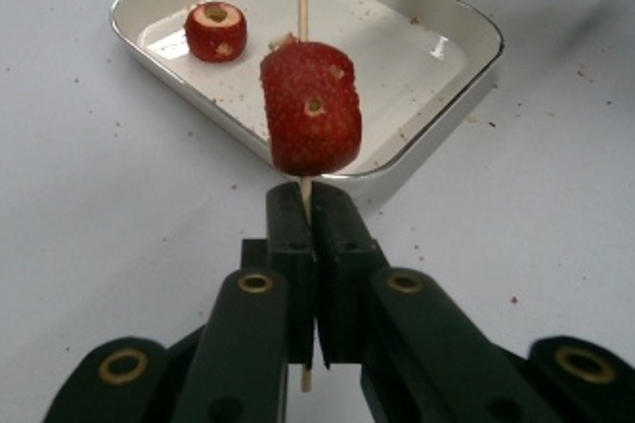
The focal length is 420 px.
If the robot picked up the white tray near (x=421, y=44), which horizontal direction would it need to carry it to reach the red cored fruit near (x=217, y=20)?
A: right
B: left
B
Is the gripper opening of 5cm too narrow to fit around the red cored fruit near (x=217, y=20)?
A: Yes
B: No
B
